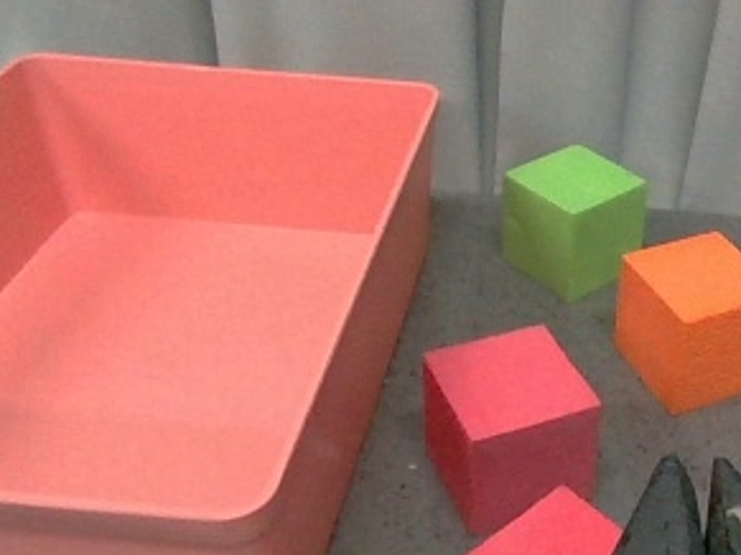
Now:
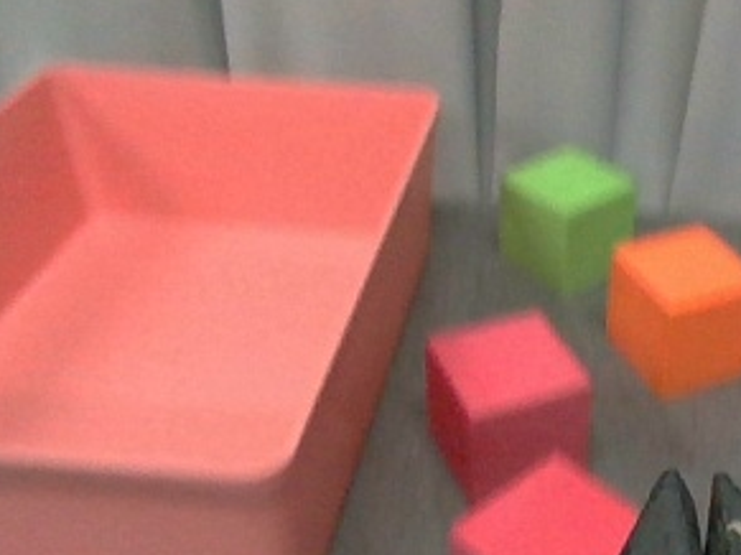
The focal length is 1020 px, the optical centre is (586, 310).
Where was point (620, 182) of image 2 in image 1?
[629, 180]
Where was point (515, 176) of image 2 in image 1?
[519, 173]
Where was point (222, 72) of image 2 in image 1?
[211, 62]
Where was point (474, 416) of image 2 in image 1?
[473, 434]
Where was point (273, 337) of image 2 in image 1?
[262, 345]
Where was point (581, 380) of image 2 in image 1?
[588, 395]
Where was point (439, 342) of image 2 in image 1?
[436, 352]
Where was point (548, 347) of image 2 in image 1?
[552, 359]
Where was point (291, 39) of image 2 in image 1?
[283, 27]
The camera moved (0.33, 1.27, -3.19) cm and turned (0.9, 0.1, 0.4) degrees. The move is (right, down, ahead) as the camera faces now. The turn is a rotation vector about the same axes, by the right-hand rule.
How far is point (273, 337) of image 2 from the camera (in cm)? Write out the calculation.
Match in image 1: (262, 345)
Lens distortion: small
Without the rotation = (262, 345) rotated by (-0.9, -0.1, -0.4) degrees = (260, 363)
Parallax in y = 363 - 337 = 26 px
Pixels from centre = 363 - 310 = 53 px
Depth = (focal length * move down - pixels from centre * move ahead) / parallax = (1020 * 1.27 - 53 * (-3.19)) / 26 = (1295.4 - (-169.07)) / 26 = 1464.47 / 26 = 56.3 cm
